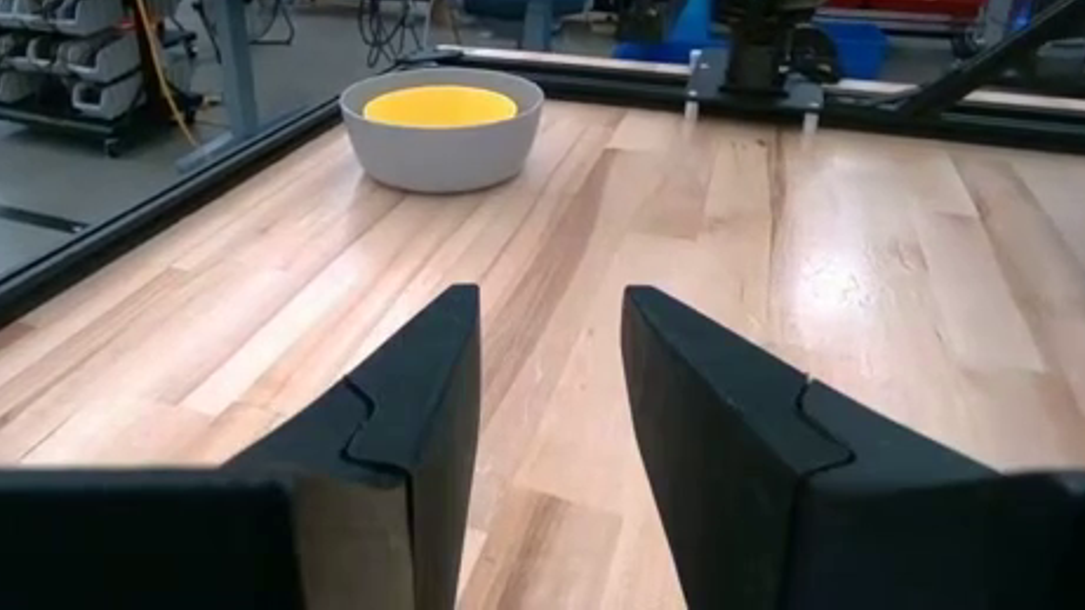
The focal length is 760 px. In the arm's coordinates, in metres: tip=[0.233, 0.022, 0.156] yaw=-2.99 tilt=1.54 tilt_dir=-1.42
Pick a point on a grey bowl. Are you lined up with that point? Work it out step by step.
Grey bowl: pixel (441, 135)
Spot straight below the gripper: below the picture
Error right in the picture ≈ -0.043 m
Error up in the picture ≈ 0.429 m
Picture right, in the arm's axes = (cos(yaw), sin(yaw)) = (cos(-2.99), sin(-2.99)) = (-0.989, -0.151)
Picture up, in the arm's axes = (-sin(yaw), cos(yaw)) = (0.151, -0.989)
Move = error right * picture right + error up * picture up = -0.043 * (-0.989, -0.151) + 0.429 * (0.151, -0.989) = (0.107, -0.418) m
New position = tip + move = (0.233, 0.022) + (0.107, -0.418) = (0.340, -0.396) m
Distance to move = sqrt(0.107^2 + (-0.418)^2) = 0.431 m
Lined up (within 0.02 m)? 0.431 >= 0.02, so no
